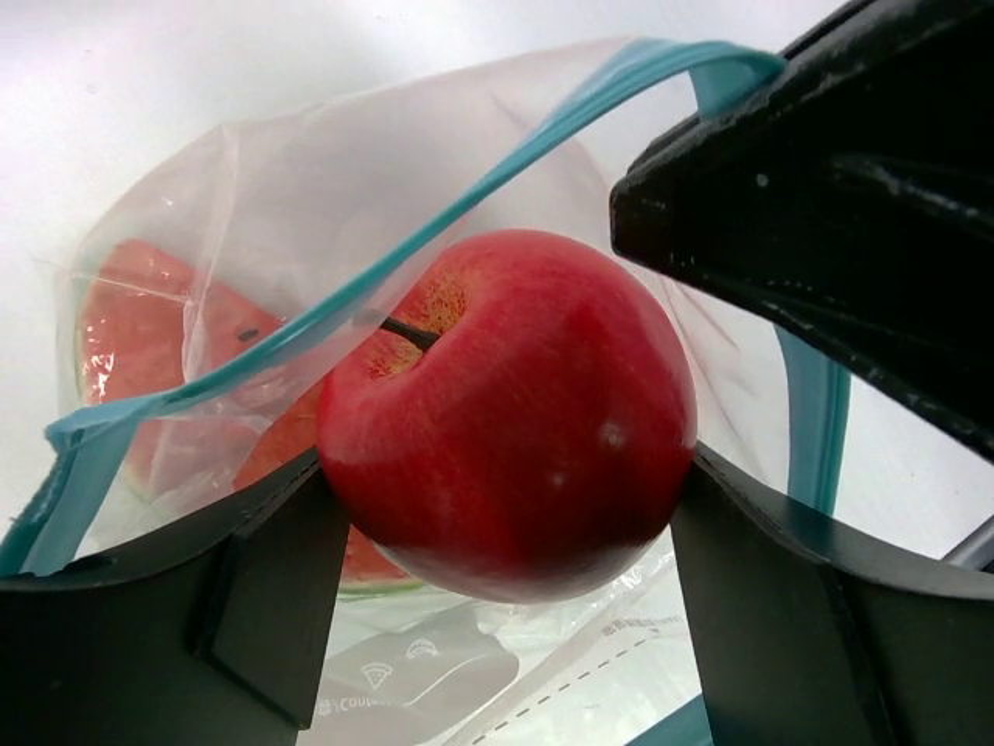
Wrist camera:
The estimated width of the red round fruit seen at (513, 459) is 68 mm.
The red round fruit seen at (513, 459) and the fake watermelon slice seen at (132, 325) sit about 143 mm from each other.
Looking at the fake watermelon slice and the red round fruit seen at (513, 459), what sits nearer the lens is the red round fruit.
